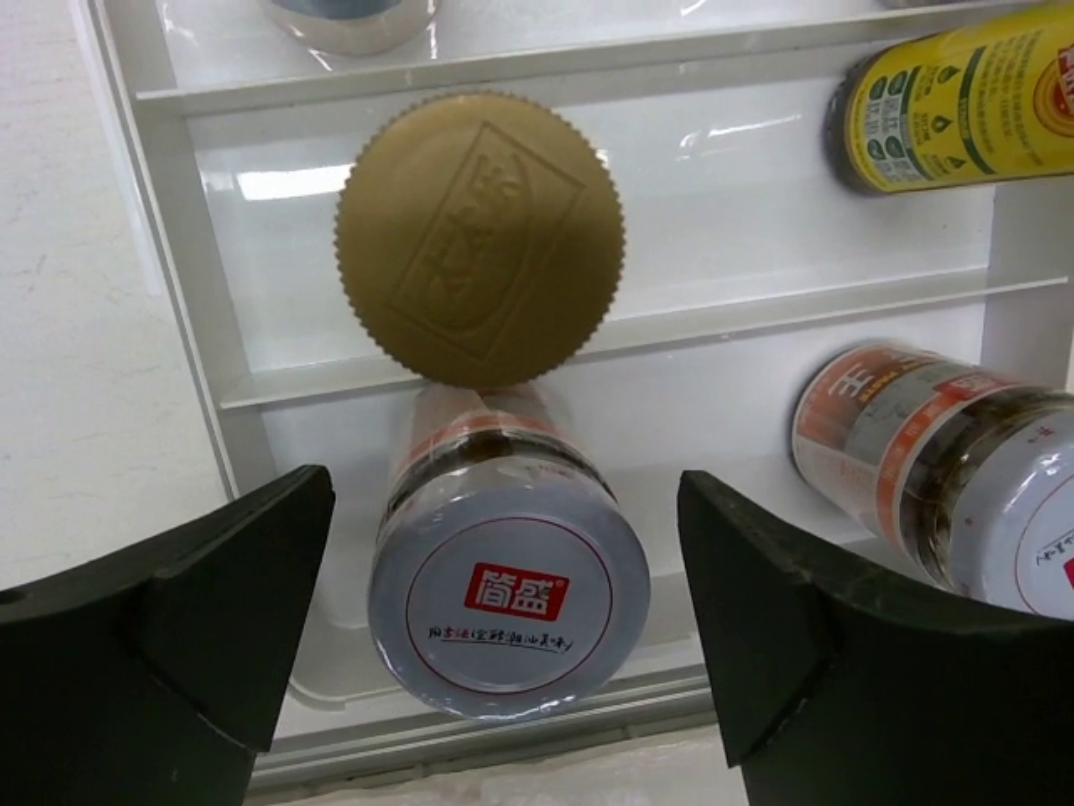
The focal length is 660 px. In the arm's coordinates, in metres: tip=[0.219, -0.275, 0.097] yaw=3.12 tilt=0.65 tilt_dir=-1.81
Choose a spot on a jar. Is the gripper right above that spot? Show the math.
Jar: pixel (509, 586)
Where the gripper would land: (500, 483)
Offset right in the image: about -0.001 m
Offset up in the image: about -0.016 m
Image right, in the arm's axes = (cos(yaw), sin(yaw)) = (cos(3.12), sin(3.12)) = (-1.000, 0.022)
Image up, in the arm's axes = (-sin(yaw), cos(yaw)) = (-0.022, -1.000)
Move = offset right * image right + offset up * image up = -0.001 * (-1.000, 0.022) + (-0.016) * (-0.022, -1.000) = (0.001, 0.016) m
Target = tip + move = (0.219, -0.275) + (0.001, 0.016) = (0.220, -0.259) m
Distance to move = sqrt(0.001^2 + 0.016^2) = 0.016 m
Lined up (within 0.02 m)? 0.016 < 0.02, so yes
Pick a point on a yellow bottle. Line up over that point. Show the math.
Yellow bottle: pixel (967, 104)
Where the gripper would land: (500, 483)
Offset right in the image: about 0.116 m
Offset up in the image: about 0.085 m
Image right, in the arm's axes = (cos(yaw), sin(yaw)) = (cos(3.12), sin(3.12)) = (-1.000, 0.022)
Image up, in the arm's axes = (-sin(yaw), cos(yaw)) = (-0.022, -1.000)
Move = offset right * image right + offset up * image up = 0.116 * (-1.000, 0.022) + 0.085 * (-0.022, -1.000) = (-0.118, -0.082) m
Target = tip + move = (0.219, -0.275) + (-0.118, -0.082) = (0.101, -0.357) m
Distance to move = sqrt((-0.118)^2 + (-0.082)^2) = 0.144 m
Lined up before moving (within 0.02 m)? 0.144 >= 0.02, so no
